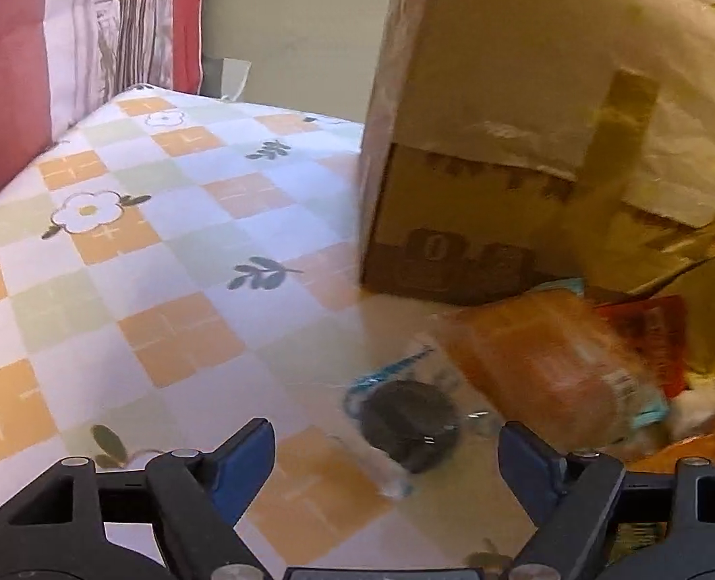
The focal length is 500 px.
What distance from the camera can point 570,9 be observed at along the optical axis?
190 mm

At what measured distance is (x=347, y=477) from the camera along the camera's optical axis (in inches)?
8.43

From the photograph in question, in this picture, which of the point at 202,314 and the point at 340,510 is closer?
the point at 340,510

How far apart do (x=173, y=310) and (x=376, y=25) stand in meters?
1.272

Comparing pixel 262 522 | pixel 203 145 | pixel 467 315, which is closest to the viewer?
pixel 262 522

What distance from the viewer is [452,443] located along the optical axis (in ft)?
0.761

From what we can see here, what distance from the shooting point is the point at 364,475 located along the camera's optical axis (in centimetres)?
21.6

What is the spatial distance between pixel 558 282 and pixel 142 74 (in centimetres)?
57.9

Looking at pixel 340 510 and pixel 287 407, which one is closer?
pixel 340 510

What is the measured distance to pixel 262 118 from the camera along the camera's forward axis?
19.15 inches

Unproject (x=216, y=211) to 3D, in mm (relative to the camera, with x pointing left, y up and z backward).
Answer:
(102, 57, -350)

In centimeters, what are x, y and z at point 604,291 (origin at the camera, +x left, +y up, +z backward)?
(-16.0, 0.0, -30.0)

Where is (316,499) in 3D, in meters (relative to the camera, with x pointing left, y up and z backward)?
(0.018, -0.090, -0.203)

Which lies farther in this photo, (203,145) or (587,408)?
(203,145)

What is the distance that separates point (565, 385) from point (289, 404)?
0.439 feet

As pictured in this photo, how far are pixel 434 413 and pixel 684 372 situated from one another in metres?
0.158

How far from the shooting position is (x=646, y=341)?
27.2 centimetres

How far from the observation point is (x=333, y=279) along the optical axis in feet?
1.030

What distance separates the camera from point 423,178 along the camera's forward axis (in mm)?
257

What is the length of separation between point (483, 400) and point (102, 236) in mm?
261

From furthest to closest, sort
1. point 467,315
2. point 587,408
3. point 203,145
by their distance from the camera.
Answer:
point 203,145 → point 467,315 → point 587,408

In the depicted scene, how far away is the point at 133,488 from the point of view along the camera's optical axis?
0.279ft

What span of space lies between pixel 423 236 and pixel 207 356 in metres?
0.134
